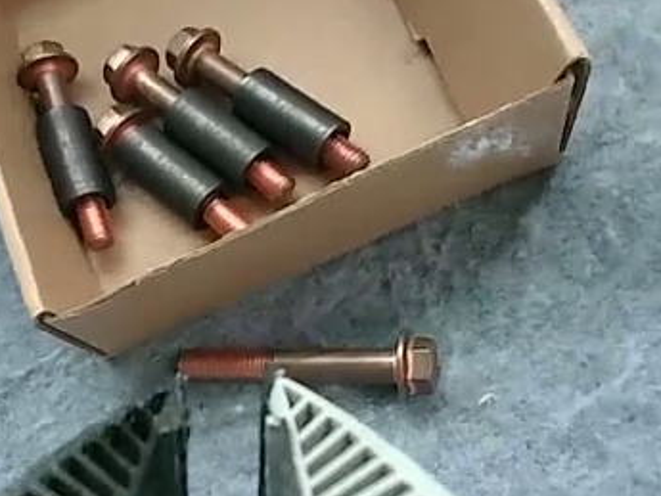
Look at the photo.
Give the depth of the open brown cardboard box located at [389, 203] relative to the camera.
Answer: ~24.2 centimeters
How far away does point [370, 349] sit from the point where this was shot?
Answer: ~24.4 centimeters
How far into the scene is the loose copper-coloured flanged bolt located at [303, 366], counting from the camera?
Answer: ~24.7 centimeters
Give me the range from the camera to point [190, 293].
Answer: ~24.1 centimeters
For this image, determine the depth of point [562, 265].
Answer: ~25.3 centimeters
